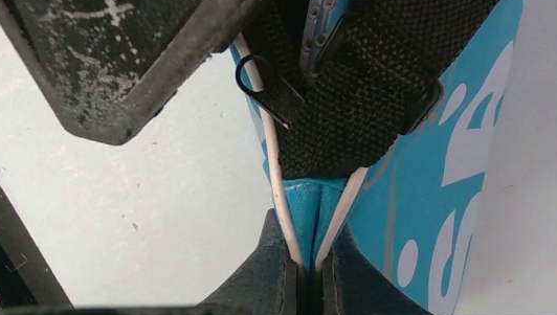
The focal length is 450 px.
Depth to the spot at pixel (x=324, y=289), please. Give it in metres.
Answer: 0.085 metres
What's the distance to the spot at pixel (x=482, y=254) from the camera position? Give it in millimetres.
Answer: 306 millimetres
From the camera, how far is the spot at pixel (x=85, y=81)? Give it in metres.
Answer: 0.073 metres
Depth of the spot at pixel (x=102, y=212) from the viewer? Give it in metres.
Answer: 0.281 metres
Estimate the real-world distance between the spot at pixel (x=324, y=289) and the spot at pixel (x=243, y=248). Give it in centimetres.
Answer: 21.1 centimetres
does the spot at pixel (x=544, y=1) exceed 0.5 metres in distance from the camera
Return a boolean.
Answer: false
